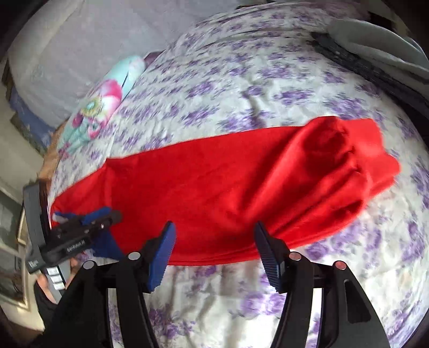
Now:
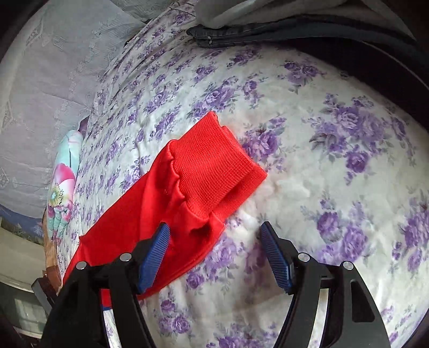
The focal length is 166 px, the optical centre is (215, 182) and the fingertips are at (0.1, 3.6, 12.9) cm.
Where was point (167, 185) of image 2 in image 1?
[336, 151]
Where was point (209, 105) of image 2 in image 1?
[345, 108]
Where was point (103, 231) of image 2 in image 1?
[162, 161]
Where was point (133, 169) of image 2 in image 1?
[242, 115]
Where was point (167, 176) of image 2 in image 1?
[334, 144]
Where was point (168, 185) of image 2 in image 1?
[337, 152]
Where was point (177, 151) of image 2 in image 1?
[348, 129]
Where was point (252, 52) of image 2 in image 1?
[375, 91]
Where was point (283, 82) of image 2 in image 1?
[398, 129]
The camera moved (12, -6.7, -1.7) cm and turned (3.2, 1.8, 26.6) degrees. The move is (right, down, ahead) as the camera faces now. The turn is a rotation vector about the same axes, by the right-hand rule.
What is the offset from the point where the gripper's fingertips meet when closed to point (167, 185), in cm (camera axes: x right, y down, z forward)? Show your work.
Match in image 1: (336, 151)
Lens distortion: too large to triangulate
Depth by eye ≈ 13.6 cm
Right of the camera = (x − centre x) × depth / focal length = (167 − 215) × 13.6 / 166 = -3.9 cm
Down from the camera = (y − centre y) × depth / focal length = (185 − 182) × 13.6 / 166 = 0.2 cm
From the fingertips = (right, down, depth) − fingertips = (-3.9, 0.2, 13.6) − (0.1, 3.6, 12.9) = (-4.0, -3.4, 0.7) cm
Between the fingers? no
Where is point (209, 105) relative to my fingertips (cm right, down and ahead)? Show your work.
Match in image 1: (345, 108)
Lens distortion: too large to triangulate
Depth by eye ≈ 18.9 cm
Right of the camera ≈ -0.7 cm
Down from the camera ≈ -9.6 cm
From the fingertips = (right, down, depth) − fingertips = (-0.7, -9.6, 18.9) − (0.1, 3.6, 12.9) = (-0.8, -13.2, 6.0) cm
Between the fingers? no
